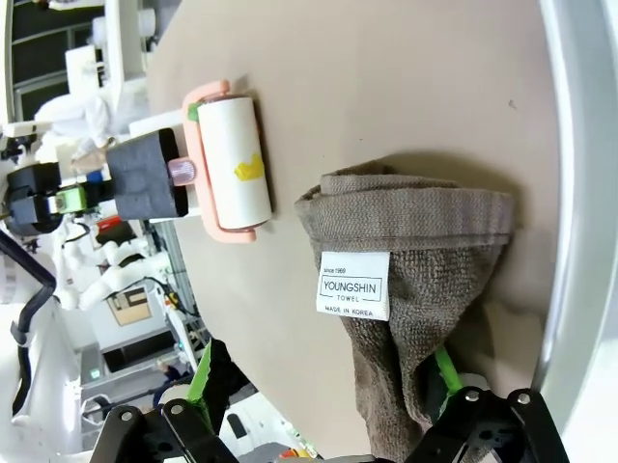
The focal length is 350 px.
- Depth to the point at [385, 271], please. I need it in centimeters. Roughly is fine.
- 11 centimeters.
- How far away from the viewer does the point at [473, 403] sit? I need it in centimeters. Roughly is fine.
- The point at [473, 403] sits about 8 centimeters away.
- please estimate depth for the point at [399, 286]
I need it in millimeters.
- Roughly 114 millimeters from the viewpoint.
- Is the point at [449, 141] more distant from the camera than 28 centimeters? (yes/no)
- no
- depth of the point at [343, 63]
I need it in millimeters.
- Depth: 177 millimeters.
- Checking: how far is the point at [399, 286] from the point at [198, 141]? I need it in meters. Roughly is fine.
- About 0.23 meters.
